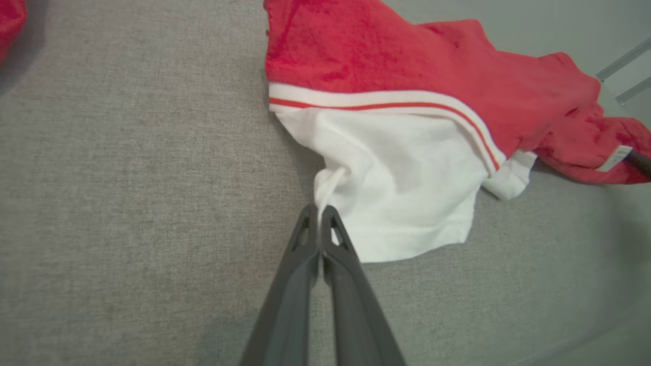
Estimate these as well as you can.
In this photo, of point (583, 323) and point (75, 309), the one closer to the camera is point (75, 309).
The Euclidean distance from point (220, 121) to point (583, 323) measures 31.5 centimetres.
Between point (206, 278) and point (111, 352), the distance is 4.6 centimetres.
